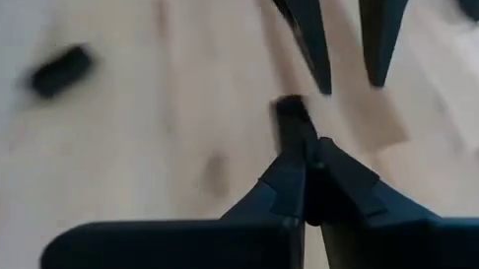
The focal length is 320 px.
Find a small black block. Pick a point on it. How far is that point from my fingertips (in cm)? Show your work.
Where the fingertips would meet: at (313, 152), depth ≈ 10.9 cm
Small black block: at (65, 69), depth ≈ 26.2 cm
Ahead = object depth − fingertip depth = 26.2 − 10.9 = 15.3 cm
Right of the fingertips ≈ -18.9 cm
Down from the fingertips ≈ -4.2 cm
Straight-line distance = √(ahead² + right² + down²) = √(15.3² + (-18.9)² + (-4.2)²) = 24.7 cm
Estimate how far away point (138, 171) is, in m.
0.234
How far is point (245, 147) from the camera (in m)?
0.245
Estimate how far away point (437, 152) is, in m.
0.245
